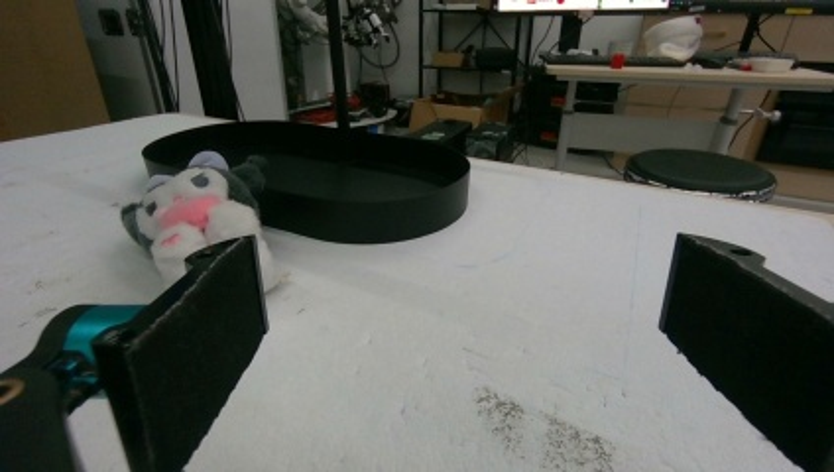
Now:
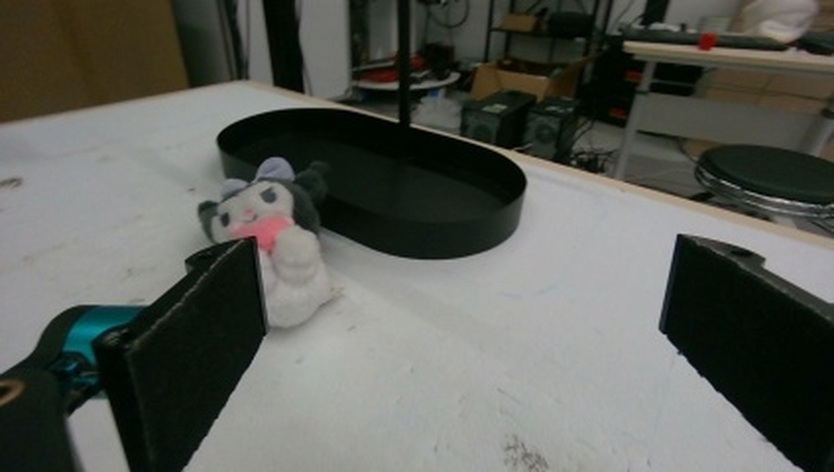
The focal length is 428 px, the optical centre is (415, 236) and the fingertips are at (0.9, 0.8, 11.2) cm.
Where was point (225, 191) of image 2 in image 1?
[150, 185]
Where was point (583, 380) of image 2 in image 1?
[548, 330]
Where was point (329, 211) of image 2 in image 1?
[270, 211]
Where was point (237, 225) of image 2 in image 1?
[164, 209]
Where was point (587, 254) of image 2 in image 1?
[535, 226]
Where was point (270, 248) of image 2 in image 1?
[203, 225]
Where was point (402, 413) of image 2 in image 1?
[363, 382]
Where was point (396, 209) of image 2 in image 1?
[342, 196]
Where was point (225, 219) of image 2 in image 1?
[151, 208]
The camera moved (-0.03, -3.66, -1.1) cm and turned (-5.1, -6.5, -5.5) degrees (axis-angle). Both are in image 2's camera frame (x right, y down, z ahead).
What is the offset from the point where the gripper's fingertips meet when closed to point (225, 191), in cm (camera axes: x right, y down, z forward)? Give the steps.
Match in image 1: (150, 185)
Lens distortion: small
Without the rotation = (150, 185) rotated by (5.1, 6.5, 5.5) degrees = (217, 128)
Parallax in y = 128 - 191 = -63 px
Pixels from centre = 128 - 236 = -108 px
Depth = (focal length × move down - pixels from centre × move ahead) / parallax = (428 × (-3.66) - (-108) × (-1.1)) / (-63) = (-1566.48 - 118.8) / (-63) = -1685.28 / (-63) = 26.8 cm
Right of the camera = (x - centre x) × depth / focal length = (225 - 415) × 26.8 / 428 = -11.9 cm
Down from the camera = (y - centre y) × depth / focal length = (191 - 236) × 26.8 / 428 = -2.8 cm
From the fingertips = (right, down, depth) - fingertips = (-11.9, -2.8, 26.8) - (0.9, 0.8, 11.2) = (-12.8, -3.6, 15.6) cm
Is that point where the fingertips would close? no
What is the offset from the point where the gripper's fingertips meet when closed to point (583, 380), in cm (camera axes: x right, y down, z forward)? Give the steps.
Match in image 1: (548, 330)
Lens distortion: small
Without the rotation = (548, 330) rotated by (5.1, 6.5, 5.5) degrees = (592, 309)
Parallax in y = 309 - 380 = -71 px
Pixels from centre = 309 - 236 = 73 px
Depth = (focal length × move down - pixels from centre × move ahead) / parallax = (428 × (-3.66) - 73 × (-1.1)) / (-71) = (-1566.48 - (-80.3)) / (-71) = -1486.18 / (-71) = 20.9 cm
Right of the camera = (x - centre x) × depth / focal length = (583 - 415) × 20.9 / 428 = 8.2 cm
Down from the camera = (y - centre y) × depth / focal length = (380 - 236) × 20.9 / 428 = 7.0 cm
From the fingertips = (right, down, depth) - fingertips = (8.2, 7.0, 20.9) - (0.9, 0.8, 11.2) = (7.3, 6.2, 9.7) cm
Is that point where the fingertips would close? no
